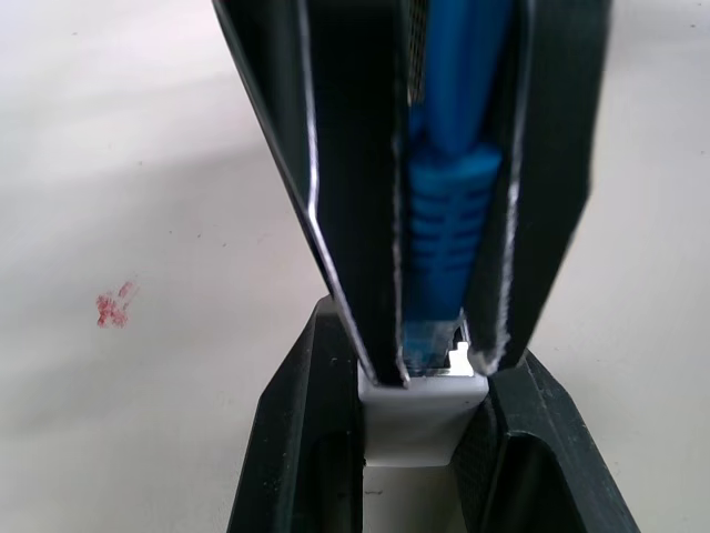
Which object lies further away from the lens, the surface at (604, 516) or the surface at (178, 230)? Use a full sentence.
Of the surface at (604, 516) and the surface at (178, 230), the more distant from the viewpoint is the surface at (178, 230).
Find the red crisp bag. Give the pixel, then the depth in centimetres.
I can't spot any red crisp bag.
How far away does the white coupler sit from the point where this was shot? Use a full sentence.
The estimated depth of the white coupler from the camera is 6.6 cm.
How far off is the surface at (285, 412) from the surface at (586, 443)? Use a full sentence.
The 3D distance between the surface at (586, 443) and the surface at (285, 412) comes to 4.2 cm.
